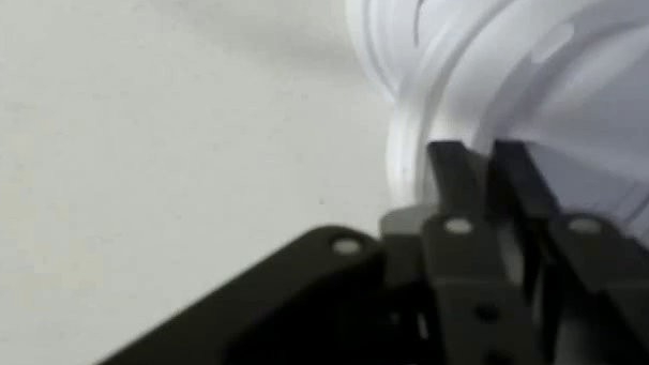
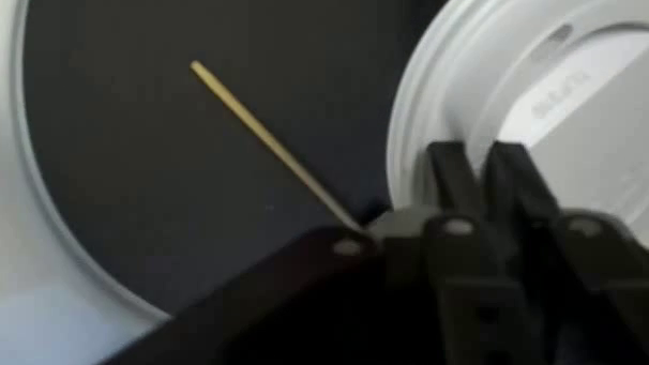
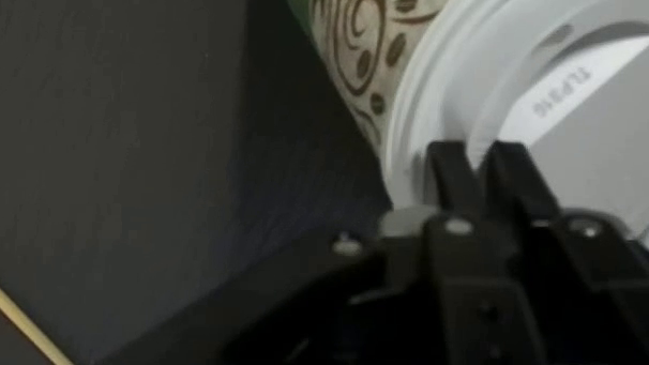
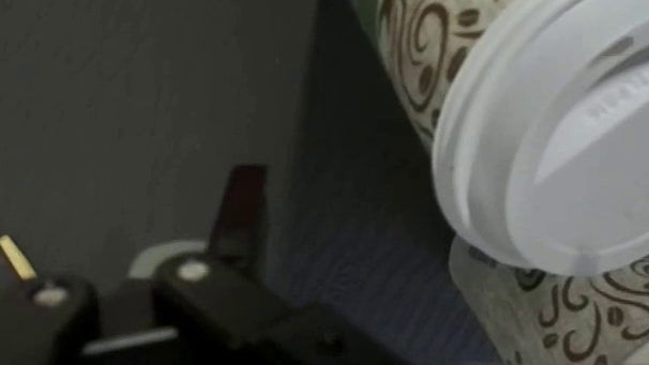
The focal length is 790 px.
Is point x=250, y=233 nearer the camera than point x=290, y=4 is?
yes

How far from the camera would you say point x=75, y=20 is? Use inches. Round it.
10 inches

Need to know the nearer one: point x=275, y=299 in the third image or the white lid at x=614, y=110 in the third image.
point x=275, y=299 in the third image

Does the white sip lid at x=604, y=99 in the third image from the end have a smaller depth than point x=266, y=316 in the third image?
no

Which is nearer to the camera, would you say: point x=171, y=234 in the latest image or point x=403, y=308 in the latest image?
point x=171, y=234 in the latest image

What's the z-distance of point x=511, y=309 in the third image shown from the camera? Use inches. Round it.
4 inches

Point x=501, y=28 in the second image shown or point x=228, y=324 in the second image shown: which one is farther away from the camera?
point x=501, y=28 in the second image shown

